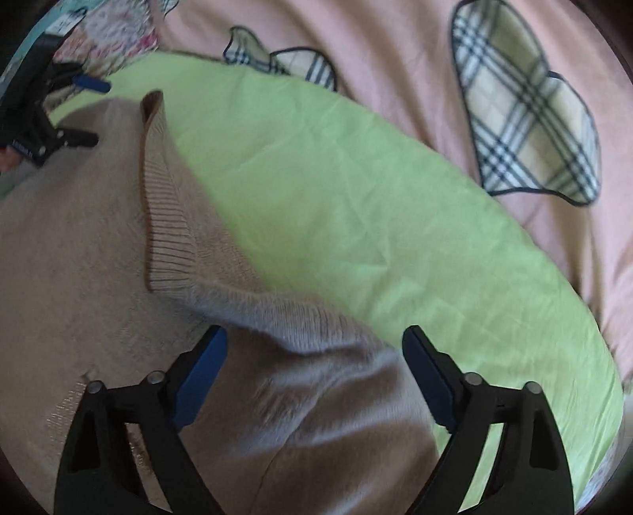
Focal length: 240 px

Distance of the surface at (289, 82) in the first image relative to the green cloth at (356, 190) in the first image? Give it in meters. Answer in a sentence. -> That's roughly 0.157 meters.
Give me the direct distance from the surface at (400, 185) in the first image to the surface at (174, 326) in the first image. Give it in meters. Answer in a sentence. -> It comes to 0.170 meters.
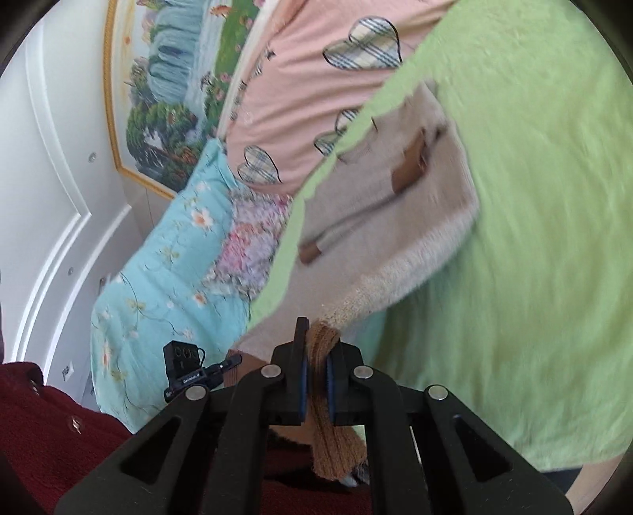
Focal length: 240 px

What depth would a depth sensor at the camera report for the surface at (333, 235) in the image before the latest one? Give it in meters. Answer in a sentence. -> The surface at (333, 235) in the image before the latest one sits about 0.140 meters away.
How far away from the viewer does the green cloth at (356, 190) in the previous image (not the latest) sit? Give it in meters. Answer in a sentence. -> It's about 0.156 meters away.
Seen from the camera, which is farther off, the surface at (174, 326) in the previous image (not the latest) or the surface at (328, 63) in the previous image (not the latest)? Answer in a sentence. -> The surface at (328, 63) in the previous image (not the latest) is the farther one.
